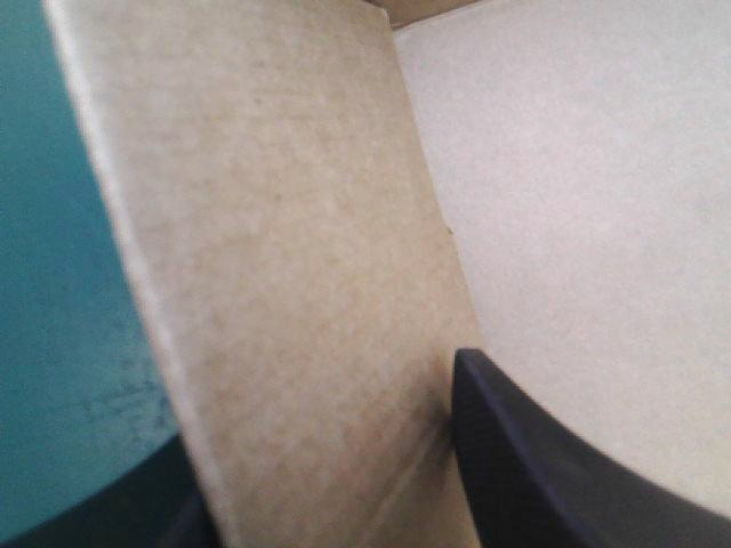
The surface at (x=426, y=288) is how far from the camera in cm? Approximately 13 cm
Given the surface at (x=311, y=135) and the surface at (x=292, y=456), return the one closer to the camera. The surface at (x=292, y=456)
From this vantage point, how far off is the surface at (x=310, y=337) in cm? Approximately 9 cm
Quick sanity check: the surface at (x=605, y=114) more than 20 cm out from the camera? No
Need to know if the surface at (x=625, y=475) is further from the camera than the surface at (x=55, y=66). No
